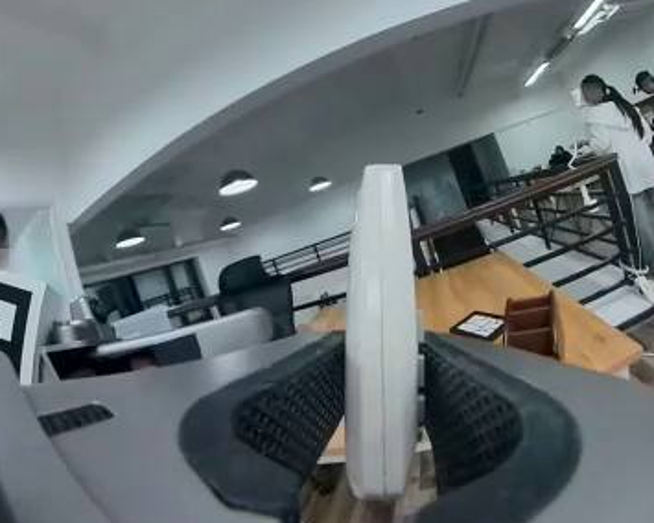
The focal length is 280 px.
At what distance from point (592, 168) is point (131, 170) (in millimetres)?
3383

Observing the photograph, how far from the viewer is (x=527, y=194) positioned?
4.066ft

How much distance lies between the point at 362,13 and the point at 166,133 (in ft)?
5.571

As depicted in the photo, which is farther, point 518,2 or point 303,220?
point 303,220

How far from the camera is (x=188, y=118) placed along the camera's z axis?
6.069 ft

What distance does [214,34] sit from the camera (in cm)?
165.0

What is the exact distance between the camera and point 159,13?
1727 millimetres

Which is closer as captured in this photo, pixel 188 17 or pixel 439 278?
pixel 439 278

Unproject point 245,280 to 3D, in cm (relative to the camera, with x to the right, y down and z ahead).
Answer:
(-48.0, 12.1, 169.7)

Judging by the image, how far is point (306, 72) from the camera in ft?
5.094

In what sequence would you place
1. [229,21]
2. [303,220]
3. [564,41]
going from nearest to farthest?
[229,21], [564,41], [303,220]

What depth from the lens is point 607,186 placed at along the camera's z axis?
113.8cm

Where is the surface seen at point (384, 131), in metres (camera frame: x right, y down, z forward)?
(1.327, -3.123, 6.139)

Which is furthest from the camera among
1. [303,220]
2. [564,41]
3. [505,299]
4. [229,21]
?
[303,220]

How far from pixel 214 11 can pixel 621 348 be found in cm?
283.9

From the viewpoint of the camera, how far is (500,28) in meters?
2.925

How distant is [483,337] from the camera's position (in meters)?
0.662

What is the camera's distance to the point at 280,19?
1468 mm

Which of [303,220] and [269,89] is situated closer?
[269,89]

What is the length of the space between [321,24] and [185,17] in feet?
4.231

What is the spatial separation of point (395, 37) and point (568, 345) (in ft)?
5.939

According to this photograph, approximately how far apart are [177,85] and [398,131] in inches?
213.79

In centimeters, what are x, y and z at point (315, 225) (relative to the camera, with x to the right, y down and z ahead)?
(-31.7, -97.2, 772.2)
